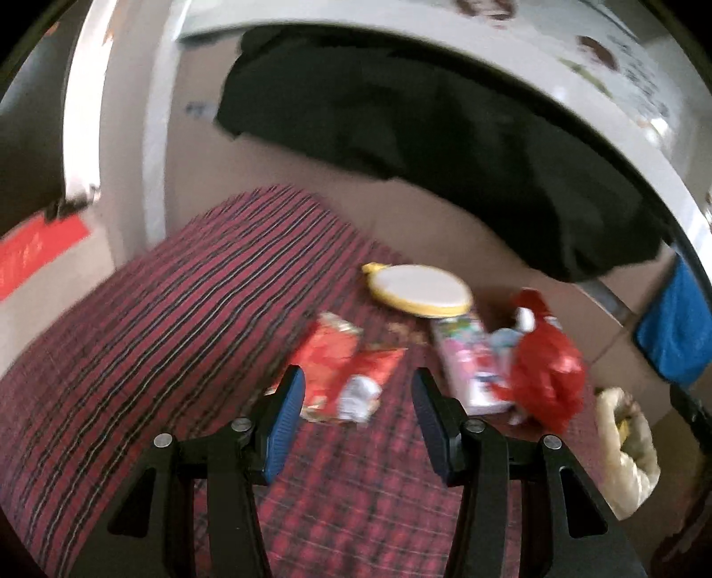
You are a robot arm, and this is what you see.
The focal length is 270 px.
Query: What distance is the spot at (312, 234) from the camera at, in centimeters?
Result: 32.2 centimeters
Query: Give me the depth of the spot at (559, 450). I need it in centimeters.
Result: 5.5 centimeters
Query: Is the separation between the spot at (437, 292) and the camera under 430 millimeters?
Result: yes
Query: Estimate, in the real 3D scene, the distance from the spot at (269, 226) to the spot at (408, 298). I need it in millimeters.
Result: 181 millimeters
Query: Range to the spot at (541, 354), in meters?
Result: 0.195 meters
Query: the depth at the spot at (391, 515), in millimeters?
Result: 129 millimeters
